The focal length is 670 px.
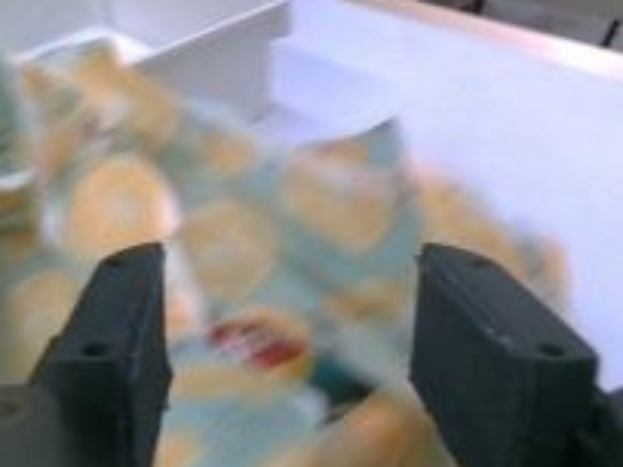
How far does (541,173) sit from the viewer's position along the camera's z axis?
0.395 metres

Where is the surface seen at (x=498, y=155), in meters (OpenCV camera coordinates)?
(0.109, -0.046, 0.413)

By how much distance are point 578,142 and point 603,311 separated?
13.9 centimetres

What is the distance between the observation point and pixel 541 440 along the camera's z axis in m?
0.075

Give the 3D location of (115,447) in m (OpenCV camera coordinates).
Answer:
(-0.021, 0.023, 0.070)

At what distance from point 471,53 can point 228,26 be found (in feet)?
0.662

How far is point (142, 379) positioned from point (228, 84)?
1.247 feet

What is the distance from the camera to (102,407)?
0.068 m

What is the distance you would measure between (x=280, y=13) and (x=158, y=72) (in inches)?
3.78

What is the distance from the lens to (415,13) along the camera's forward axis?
2.048ft

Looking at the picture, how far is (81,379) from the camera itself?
2.66 inches

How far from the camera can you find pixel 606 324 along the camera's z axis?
0.305 meters

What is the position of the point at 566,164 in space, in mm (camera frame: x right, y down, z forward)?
(143, -39, 400)

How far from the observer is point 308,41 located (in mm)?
566

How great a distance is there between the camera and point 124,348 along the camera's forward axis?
7.1 centimetres

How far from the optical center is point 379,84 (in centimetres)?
49.5
